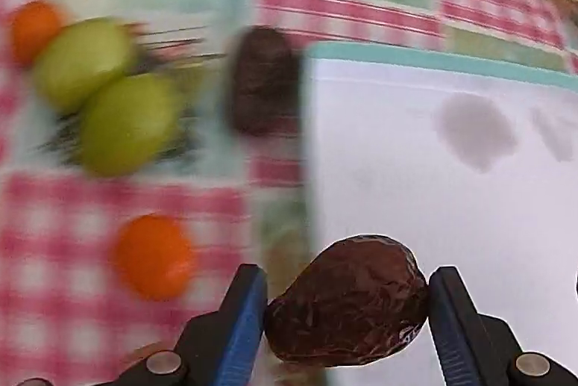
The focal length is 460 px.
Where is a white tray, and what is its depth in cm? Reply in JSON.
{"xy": [484, 183], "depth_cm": 25.9}
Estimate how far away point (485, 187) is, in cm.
25.8
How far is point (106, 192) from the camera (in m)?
0.191
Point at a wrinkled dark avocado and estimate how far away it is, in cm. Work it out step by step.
Location: (346, 302)
Edges: (269, 345), (419, 270)
Size in pixels = √((419 - 269)² + (345 - 270)²) = 168 px
Actual size ≈ 4.3 cm
Distance = focal length × actual size / size in pixels = 460 × 4.3 / 168 = 11.8 cm
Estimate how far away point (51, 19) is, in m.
0.184
